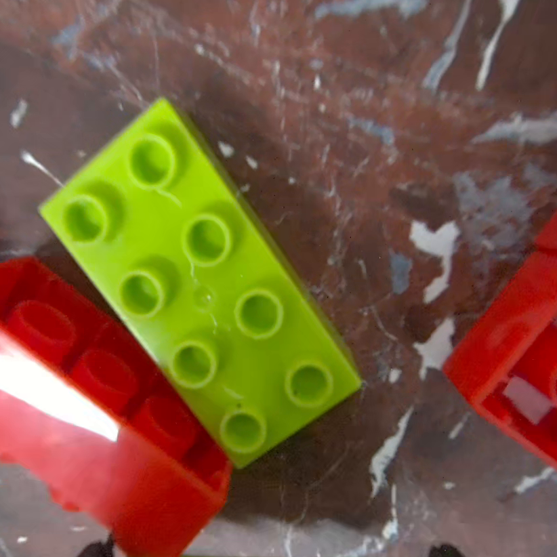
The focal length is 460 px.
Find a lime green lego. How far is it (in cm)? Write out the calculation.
Position in the image: (150, 217)
Edge pixels: (102, 151), (310, 421)
Span in the image = sqrt((310 - 102)**2 + (421 - 151)**2) = 341 px
Real span ~ 6.3 cm
Distance from the camera = focal length * real span / span in the image = 460 * 6.3 / 341 = 8.5 cm
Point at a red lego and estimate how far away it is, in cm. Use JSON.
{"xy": [10, 356], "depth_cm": 8.1}
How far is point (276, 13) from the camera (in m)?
0.095
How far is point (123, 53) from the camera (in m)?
0.099
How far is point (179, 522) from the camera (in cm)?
8.8
